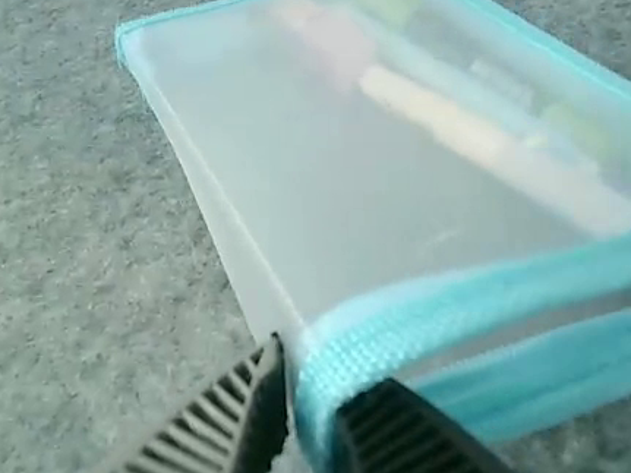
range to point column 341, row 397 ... 0.107 m
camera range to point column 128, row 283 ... 0.229 m
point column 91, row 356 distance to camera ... 0.217 m
